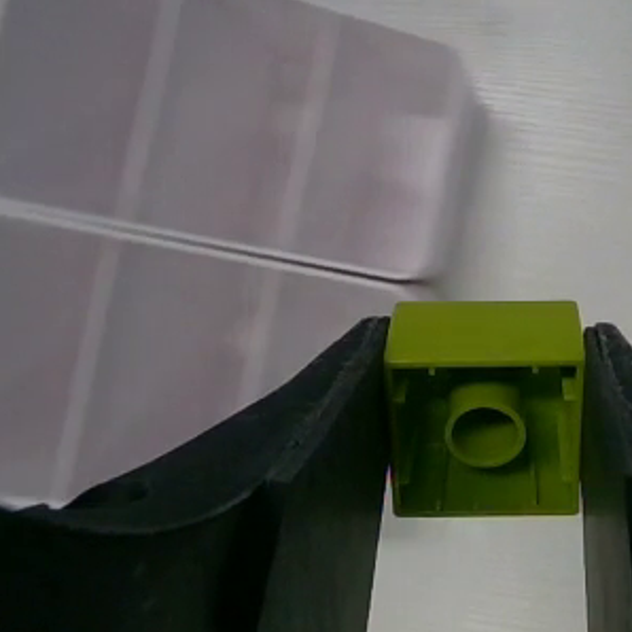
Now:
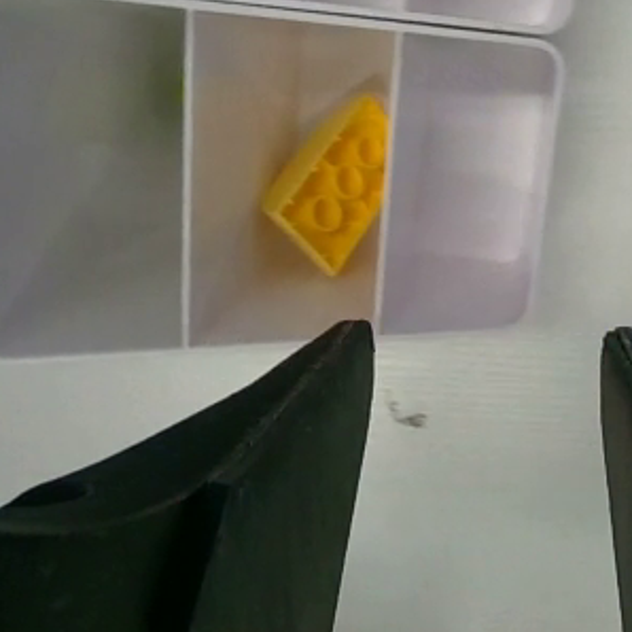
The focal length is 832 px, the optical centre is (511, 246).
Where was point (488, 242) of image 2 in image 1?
hidden
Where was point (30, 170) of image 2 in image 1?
out of view
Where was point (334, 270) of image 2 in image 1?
hidden
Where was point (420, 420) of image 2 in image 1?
hidden
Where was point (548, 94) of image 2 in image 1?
hidden
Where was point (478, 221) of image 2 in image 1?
hidden
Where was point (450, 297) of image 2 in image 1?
hidden
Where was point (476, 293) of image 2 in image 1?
hidden
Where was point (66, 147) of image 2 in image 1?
out of view
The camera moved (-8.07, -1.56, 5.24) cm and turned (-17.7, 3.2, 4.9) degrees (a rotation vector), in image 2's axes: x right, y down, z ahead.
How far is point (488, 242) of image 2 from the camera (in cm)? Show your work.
Same point in image 1: hidden, so can't triangulate
Depth ≈ 33.6 cm
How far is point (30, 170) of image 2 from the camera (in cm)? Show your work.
Same point in image 1: out of view, so can't triangulate
Depth ≈ 22.3 cm
